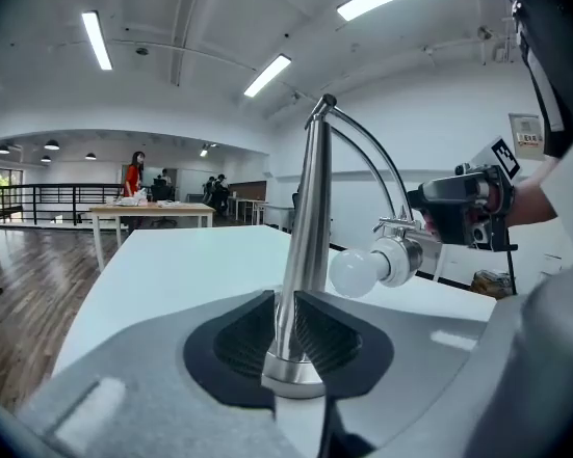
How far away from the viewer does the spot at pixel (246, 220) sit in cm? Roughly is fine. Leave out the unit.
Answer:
493
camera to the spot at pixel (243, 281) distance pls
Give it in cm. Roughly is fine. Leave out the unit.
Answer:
31
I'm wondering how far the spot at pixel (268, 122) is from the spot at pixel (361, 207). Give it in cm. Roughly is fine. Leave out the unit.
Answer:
345
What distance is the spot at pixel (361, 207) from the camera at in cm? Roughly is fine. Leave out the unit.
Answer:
249
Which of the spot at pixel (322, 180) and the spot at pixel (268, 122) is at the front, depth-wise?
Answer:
spot at pixel (322, 180)
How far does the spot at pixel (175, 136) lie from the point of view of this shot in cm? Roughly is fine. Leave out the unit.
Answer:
262
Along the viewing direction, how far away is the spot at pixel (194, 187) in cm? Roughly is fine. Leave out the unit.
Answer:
517
